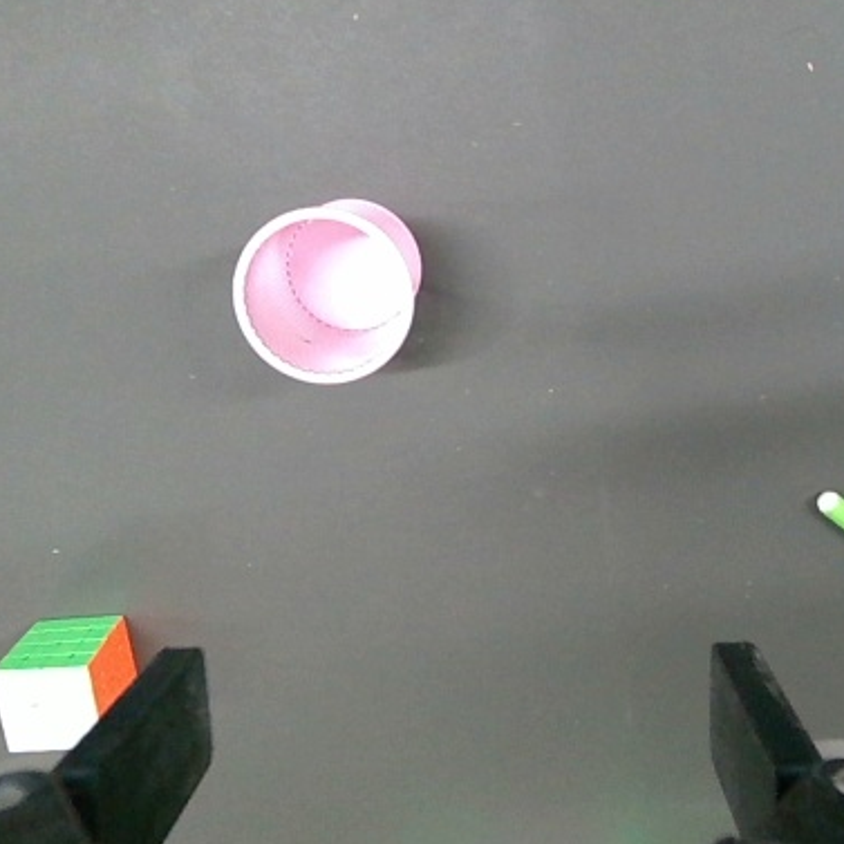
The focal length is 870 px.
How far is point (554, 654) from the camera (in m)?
0.608
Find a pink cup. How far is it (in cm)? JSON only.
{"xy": [327, 276], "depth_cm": 52.7}
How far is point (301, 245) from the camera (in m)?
0.507
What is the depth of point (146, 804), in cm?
12.7
